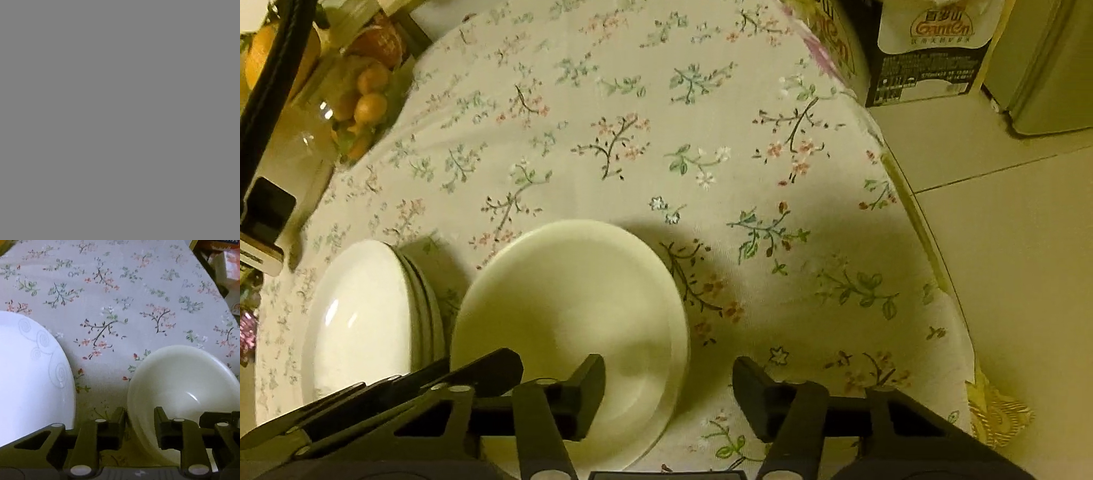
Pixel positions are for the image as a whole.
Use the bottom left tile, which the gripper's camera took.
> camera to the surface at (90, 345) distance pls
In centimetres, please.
22.1 cm
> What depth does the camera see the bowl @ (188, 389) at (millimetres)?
196 mm
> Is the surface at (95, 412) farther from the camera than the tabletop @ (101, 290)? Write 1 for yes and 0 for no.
0
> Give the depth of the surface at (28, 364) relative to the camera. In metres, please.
0.166 m
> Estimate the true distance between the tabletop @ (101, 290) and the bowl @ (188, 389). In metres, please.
0.178 m
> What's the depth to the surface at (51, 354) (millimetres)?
159 mm
